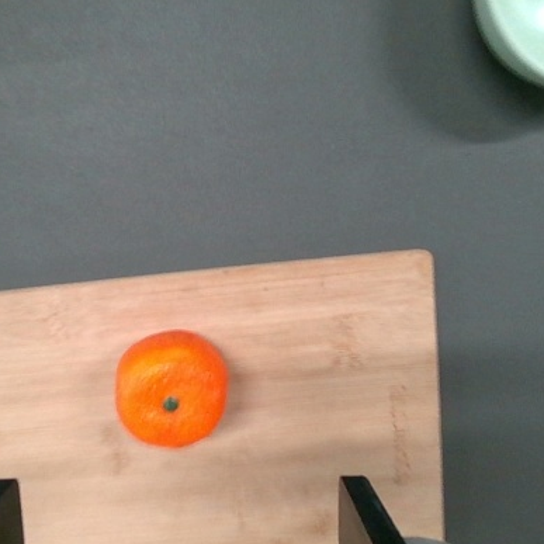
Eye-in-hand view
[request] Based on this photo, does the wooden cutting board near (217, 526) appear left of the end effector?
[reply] nope
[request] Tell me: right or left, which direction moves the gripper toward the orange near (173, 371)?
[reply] left
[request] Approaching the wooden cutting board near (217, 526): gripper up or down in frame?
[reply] down
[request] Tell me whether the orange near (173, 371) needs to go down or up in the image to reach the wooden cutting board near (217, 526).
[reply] down
